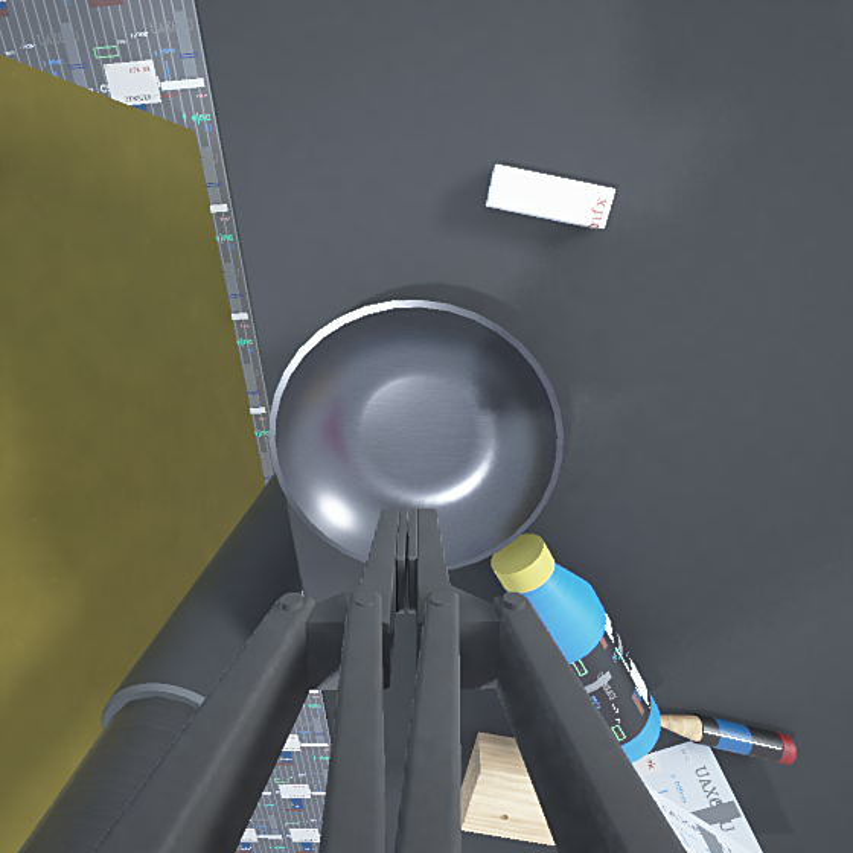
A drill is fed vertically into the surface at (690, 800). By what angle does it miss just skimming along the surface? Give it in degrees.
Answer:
0°
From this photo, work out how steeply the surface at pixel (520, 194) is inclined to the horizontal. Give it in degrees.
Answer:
0°
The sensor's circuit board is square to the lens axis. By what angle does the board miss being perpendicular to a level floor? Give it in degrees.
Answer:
69°
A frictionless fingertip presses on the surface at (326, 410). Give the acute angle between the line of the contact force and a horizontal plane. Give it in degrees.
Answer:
59°
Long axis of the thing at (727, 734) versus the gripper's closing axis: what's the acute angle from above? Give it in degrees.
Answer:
14°
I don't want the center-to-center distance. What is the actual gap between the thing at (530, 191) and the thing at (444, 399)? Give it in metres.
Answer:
0.04 m
